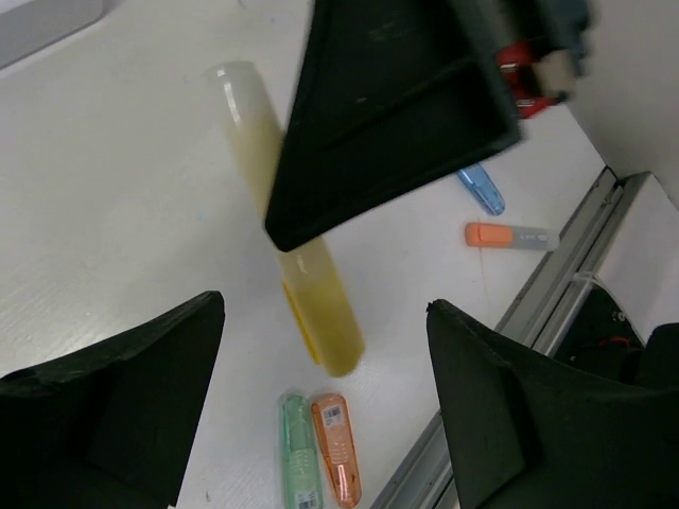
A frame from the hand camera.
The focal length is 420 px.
Can you tell how far point (263, 253) is from the camera in centimetres? 32.1
Point (514, 454) and point (310, 74): which is further from the camera? point (310, 74)
I'm wondering how far point (540, 140) is from point (263, 253). I need it in centimetres. 34.5
Figure out whether point (569, 319) or point (63, 60) is nearer the camera. point (63, 60)
Estimate depth: point (540, 140). I need it in centimetres. 46.7
Looking at this photo, what's the depth of point (33, 140) in centimetres? 26.9
